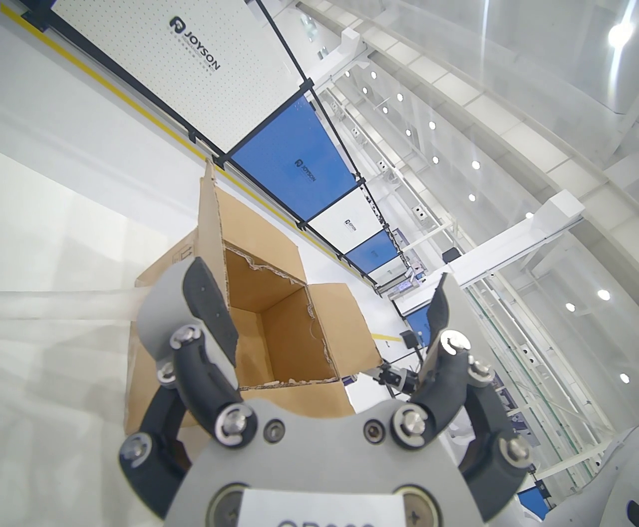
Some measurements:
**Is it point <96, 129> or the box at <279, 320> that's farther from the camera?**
My answer is point <96, 129>.

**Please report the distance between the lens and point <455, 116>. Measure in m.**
About 5.50 metres from the camera.

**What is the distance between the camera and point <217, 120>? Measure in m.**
That's 2.08 metres.

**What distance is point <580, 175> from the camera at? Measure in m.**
Point <580, 175> sits about 3.90 metres away.

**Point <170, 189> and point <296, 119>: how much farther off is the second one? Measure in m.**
0.77 metres farther.

